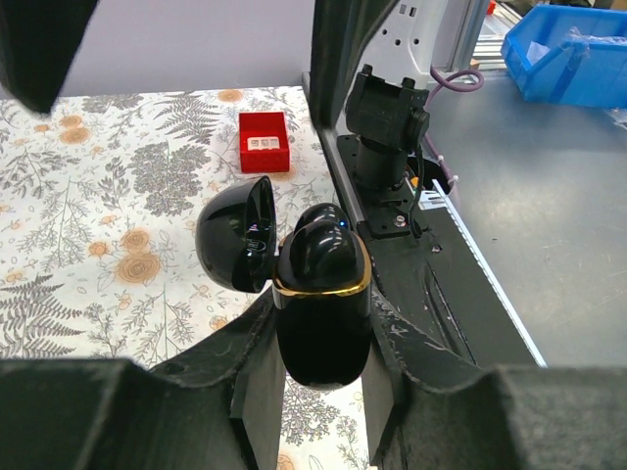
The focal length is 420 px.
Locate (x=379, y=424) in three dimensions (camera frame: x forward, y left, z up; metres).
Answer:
(0.084, -0.014, -0.039)

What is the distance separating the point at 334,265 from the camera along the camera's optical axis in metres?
0.089

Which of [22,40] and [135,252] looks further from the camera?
[135,252]

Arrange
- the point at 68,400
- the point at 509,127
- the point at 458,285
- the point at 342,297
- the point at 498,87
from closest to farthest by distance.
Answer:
1. the point at 68,400
2. the point at 342,297
3. the point at 458,285
4. the point at 509,127
5. the point at 498,87

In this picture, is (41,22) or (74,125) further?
(74,125)

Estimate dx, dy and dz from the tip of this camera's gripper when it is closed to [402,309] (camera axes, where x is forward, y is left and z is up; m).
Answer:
(0.276, -0.087, -0.056)

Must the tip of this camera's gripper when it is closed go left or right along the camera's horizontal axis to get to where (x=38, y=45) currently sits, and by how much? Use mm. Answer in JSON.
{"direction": "left", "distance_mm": 72}

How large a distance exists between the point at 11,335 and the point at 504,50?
0.868 meters

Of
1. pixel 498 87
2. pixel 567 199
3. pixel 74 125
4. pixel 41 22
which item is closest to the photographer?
pixel 41 22

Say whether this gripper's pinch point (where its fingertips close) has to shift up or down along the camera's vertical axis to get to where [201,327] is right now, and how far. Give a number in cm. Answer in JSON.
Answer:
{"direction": "down", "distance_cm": 6.8}

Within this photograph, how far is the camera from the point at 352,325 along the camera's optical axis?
0.089m

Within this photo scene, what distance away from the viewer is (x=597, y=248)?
0.492m

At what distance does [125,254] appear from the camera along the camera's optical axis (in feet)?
1.522

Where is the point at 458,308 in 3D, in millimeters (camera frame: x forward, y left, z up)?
(424, -148, -76)

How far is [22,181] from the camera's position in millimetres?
537

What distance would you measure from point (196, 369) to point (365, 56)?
0.423 metres

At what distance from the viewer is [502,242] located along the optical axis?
493 millimetres

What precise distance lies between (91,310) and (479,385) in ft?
1.459

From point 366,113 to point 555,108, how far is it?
0.457m

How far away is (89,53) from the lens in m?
0.671

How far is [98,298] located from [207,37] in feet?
1.531

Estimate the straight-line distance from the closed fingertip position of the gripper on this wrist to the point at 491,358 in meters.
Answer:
0.305

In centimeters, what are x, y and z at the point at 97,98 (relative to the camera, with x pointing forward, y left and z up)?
(67.8, 34.1, 21.7)

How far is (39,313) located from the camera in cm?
41.0

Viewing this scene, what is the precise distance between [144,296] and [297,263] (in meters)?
0.381

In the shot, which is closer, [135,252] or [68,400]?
[68,400]

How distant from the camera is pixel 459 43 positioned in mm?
759
